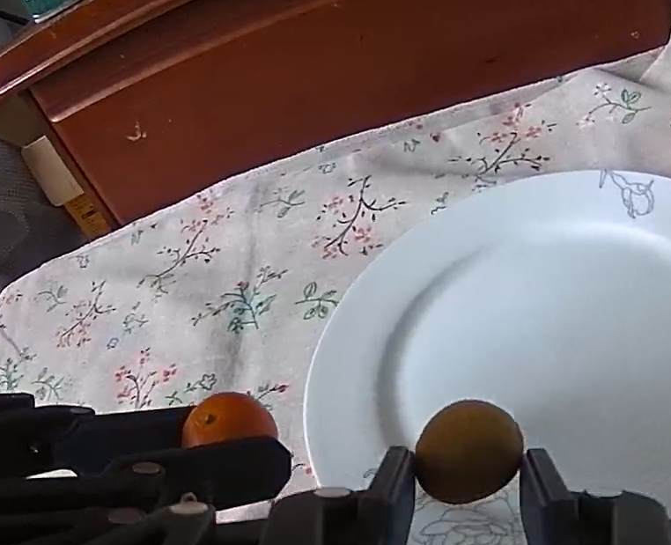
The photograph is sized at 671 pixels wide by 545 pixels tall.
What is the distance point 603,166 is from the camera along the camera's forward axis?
313mm

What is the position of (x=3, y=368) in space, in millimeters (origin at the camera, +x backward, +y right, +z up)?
(-428, -244, -64)

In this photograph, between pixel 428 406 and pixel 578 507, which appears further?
pixel 428 406

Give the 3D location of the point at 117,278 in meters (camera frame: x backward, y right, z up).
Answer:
(-0.435, -0.151, -0.003)

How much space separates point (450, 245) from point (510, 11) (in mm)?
144

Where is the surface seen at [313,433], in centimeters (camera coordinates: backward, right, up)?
(-25.4, -1.0, -6.3)

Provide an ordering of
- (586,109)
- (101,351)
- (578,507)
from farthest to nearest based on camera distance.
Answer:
(101,351) > (586,109) > (578,507)

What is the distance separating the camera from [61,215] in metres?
0.652

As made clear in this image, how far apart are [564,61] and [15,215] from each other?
53.2 cm

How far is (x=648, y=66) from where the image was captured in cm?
33.6

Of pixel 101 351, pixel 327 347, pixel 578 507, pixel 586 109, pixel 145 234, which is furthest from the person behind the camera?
pixel 145 234

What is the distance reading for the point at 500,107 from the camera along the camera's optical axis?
376 mm

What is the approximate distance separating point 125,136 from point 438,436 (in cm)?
35.1

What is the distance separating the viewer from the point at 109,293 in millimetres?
428

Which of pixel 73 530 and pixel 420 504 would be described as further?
pixel 420 504

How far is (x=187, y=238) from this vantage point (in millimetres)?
424

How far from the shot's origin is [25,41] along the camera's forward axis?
35.8cm

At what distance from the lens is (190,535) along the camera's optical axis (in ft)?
0.275

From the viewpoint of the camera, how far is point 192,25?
36.0 cm

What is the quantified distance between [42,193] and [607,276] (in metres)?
0.563

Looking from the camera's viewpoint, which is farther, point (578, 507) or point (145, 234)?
point (145, 234)

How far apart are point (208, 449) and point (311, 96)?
0.272 m

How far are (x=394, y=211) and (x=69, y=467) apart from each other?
0.219 m
